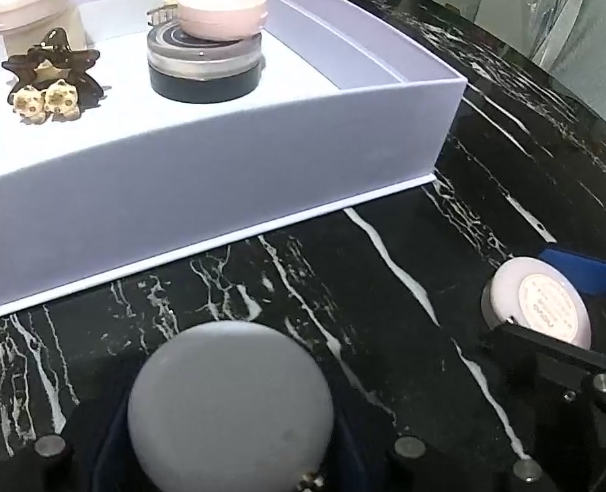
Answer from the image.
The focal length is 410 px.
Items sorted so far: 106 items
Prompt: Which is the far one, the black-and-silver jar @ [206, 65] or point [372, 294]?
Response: black-and-silver jar @ [206, 65]

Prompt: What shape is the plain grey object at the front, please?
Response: It looks round, like a disc.

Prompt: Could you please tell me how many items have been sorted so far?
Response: 106 items.

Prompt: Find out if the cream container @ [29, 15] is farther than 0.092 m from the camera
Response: yep

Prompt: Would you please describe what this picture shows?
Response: A robot's gripper is near a grey round object on a black marble-patterned surface, with a pale lavender box holding small containers and a dark hair clip behind it, and a small round container off to the right.

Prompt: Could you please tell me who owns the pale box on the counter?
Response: Sorry, the photo can't show that.

